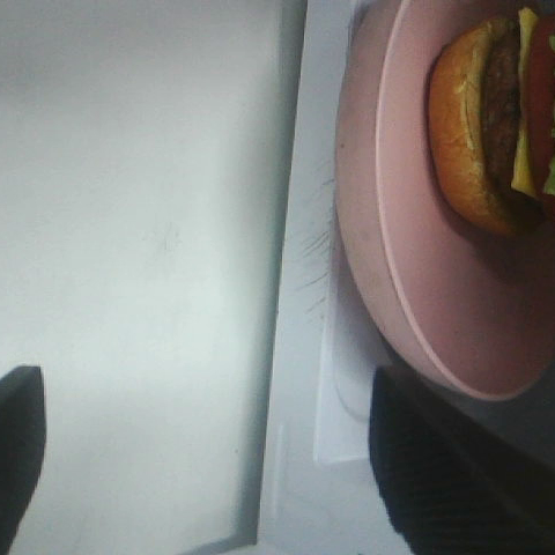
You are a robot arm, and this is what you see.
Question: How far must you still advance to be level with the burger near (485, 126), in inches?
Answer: Still 6.6 in.

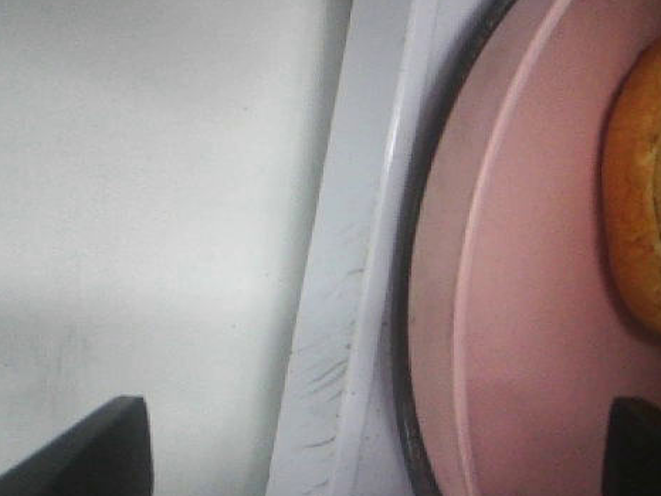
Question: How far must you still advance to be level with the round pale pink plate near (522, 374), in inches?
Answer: Still 2.9 in.

